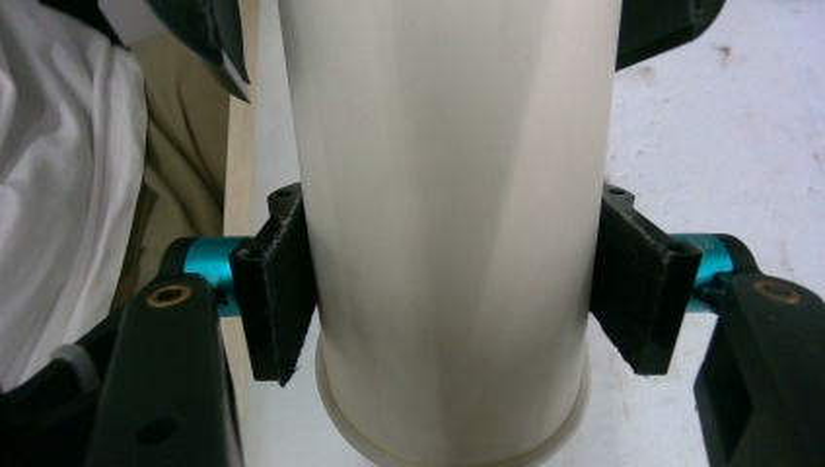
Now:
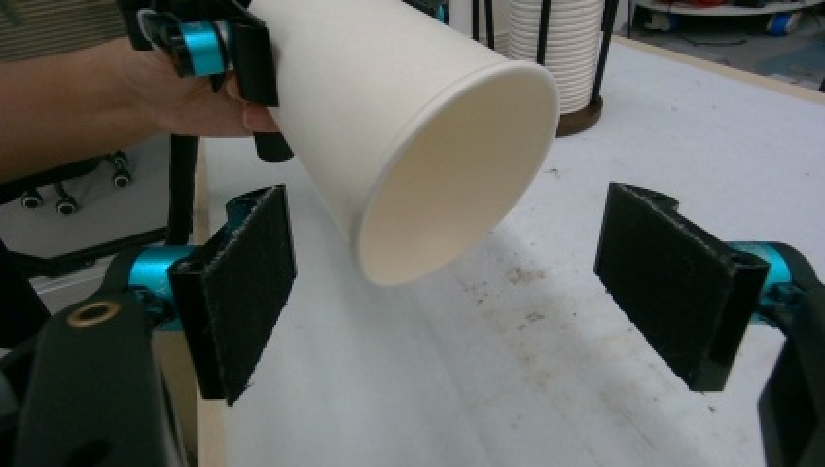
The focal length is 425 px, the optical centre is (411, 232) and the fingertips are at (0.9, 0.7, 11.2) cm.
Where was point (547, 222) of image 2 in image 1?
[674, 129]
